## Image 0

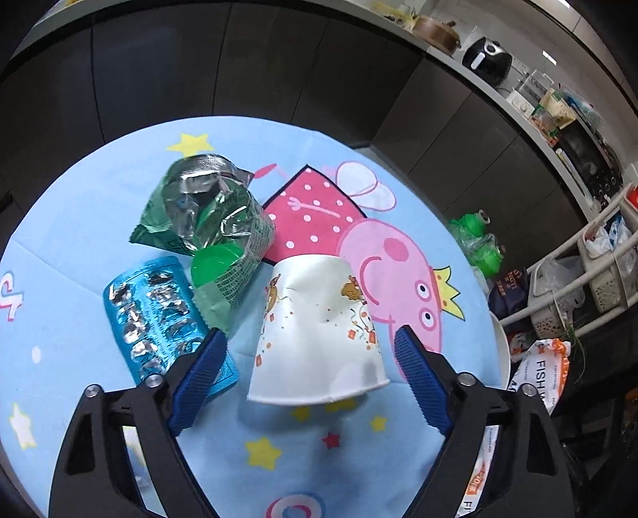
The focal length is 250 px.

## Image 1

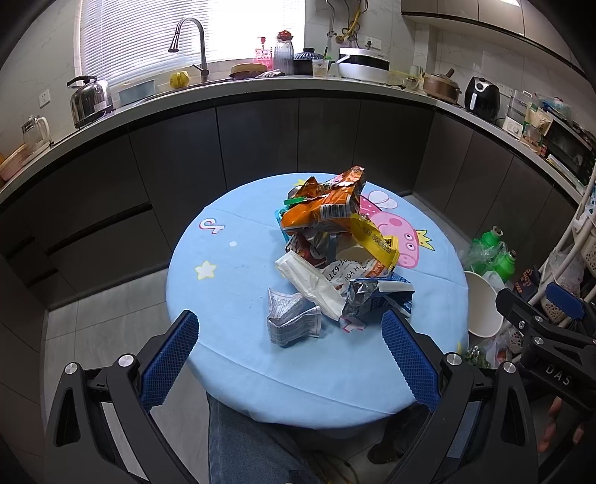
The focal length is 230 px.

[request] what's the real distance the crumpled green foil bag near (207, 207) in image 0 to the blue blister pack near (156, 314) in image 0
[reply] I'd say 3.0 in.
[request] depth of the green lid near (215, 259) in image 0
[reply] Close to 5.4 in.
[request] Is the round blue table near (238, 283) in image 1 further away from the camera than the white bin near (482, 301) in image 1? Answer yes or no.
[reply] No
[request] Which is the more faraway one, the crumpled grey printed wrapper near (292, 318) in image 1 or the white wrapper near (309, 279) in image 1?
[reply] It would be the white wrapper.
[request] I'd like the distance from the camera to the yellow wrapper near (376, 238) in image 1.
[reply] It's roughly 12.7 in from the lens.
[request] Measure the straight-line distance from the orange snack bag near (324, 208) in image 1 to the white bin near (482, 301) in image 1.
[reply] About 22.2 in, straight-line.
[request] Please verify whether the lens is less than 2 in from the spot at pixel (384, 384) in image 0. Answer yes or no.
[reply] No
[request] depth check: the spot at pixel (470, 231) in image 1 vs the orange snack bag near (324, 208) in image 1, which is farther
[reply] It would be the spot at pixel (470, 231) in image 1.
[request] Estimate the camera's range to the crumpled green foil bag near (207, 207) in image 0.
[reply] It's about 5.6 in away.
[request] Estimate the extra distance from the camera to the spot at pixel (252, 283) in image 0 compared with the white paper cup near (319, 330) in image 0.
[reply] The spot at pixel (252, 283) in image 0 sits 1.9 in further back.
